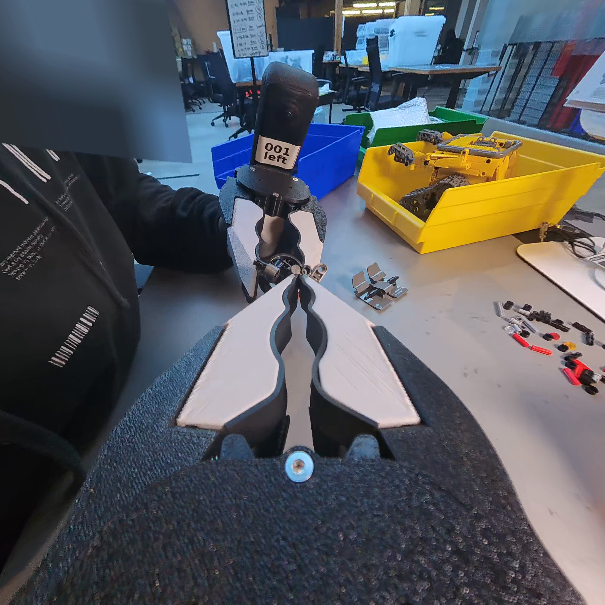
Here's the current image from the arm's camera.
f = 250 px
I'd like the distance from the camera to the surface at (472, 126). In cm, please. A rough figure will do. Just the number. 61
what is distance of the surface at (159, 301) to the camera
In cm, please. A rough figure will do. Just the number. 34
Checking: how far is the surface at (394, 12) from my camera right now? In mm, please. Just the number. 4868
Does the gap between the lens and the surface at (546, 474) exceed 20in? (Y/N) N
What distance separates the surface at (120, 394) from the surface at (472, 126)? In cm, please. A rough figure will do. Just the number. 85
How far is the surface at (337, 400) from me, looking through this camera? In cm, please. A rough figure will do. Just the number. 7
